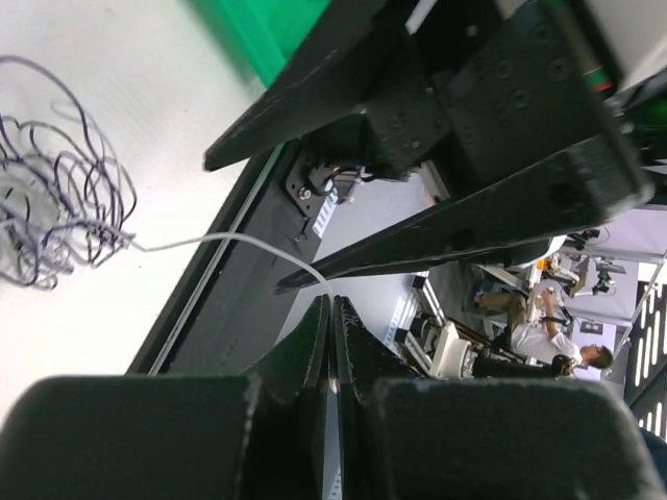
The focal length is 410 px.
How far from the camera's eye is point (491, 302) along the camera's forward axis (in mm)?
4218

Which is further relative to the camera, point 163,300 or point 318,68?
point 163,300

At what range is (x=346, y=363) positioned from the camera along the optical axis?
8.4cm

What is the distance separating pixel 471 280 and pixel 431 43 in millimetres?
4530

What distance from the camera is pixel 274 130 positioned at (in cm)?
16.6

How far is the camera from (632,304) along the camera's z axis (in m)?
3.795

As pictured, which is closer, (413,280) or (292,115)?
(292,115)

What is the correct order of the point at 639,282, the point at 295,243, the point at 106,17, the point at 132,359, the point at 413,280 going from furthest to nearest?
the point at 639,282, the point at 413,280, the point at 295,243, the point at 132,359, the point at 106,17

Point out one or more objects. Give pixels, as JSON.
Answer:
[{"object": "white cable", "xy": [246, 239]}]

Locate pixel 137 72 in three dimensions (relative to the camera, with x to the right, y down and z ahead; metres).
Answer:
(-0.148, -0.137, 0.301)

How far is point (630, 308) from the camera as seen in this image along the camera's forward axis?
3.812 m

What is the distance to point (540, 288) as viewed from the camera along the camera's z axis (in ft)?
12.500

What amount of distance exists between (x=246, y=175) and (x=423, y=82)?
28.9cm

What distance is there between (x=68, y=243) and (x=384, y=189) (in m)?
0.502

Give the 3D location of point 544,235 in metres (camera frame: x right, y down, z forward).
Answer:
(0.060, -0.006, 0.118)

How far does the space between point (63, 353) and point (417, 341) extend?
0.735m

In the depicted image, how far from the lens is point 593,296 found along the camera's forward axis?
3896 mm

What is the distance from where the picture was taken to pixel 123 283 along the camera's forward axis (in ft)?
1.040
